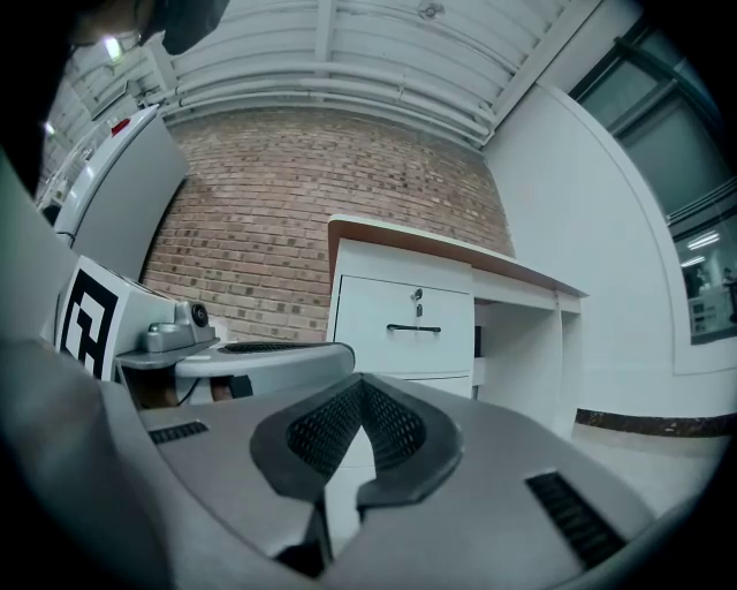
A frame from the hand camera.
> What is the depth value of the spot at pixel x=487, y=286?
Somewhere near 16.4 inches.
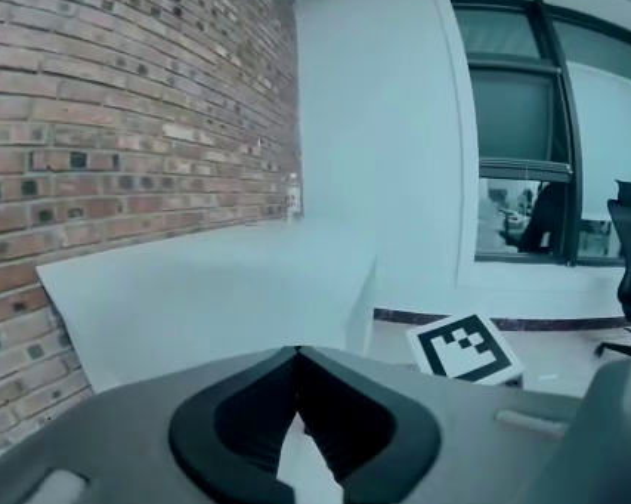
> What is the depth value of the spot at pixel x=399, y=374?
Somewhere near 3.1 inches.
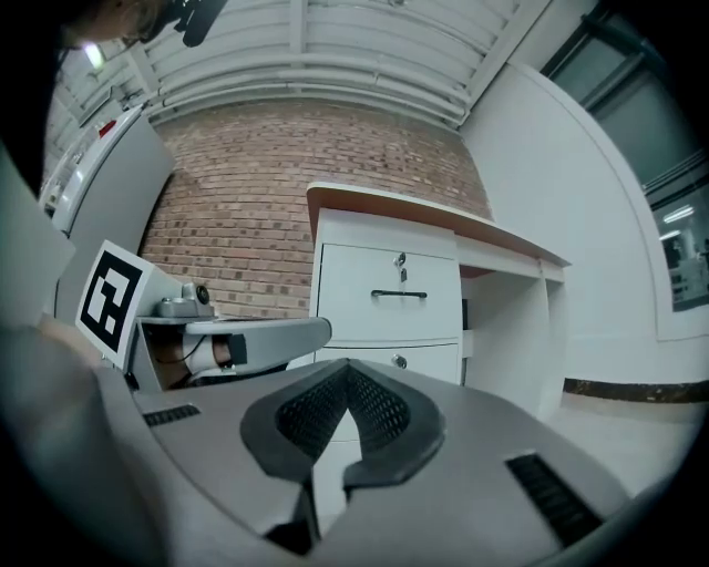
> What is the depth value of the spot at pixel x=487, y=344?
Somewhere near 26.5 inches.
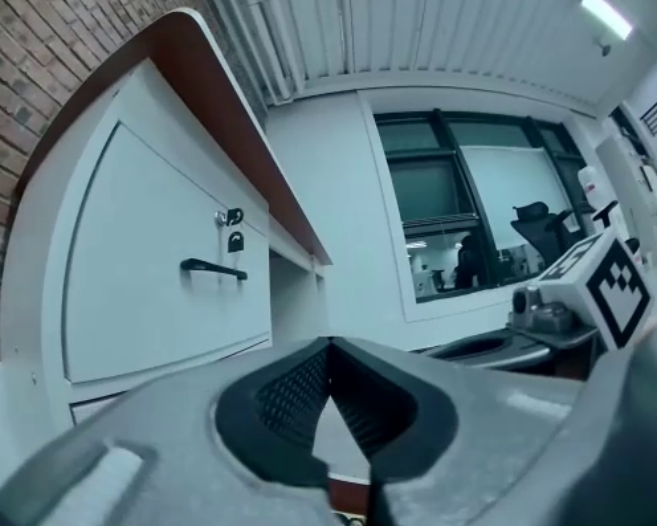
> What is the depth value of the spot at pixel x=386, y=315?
Somewhere near 54.2 inches.
